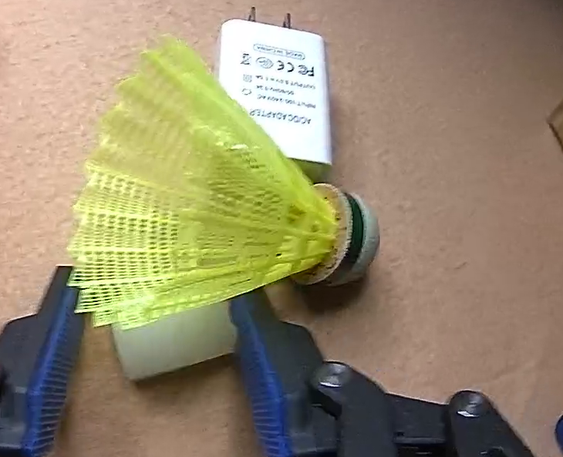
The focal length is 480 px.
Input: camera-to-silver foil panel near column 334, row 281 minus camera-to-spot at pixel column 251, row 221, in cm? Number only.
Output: Not visible.
Input: Which one is less deep in the scene, the spot at pixel column 74, row 330 or the white adapter?
Output: spot at pixel column 74, row 330
Input: Where in the image can you see the pale block?
Output: column 174, row 344
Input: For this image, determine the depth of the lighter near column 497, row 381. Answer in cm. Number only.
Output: No lighter in view.
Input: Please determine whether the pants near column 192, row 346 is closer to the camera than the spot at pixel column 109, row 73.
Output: No pants in this image.
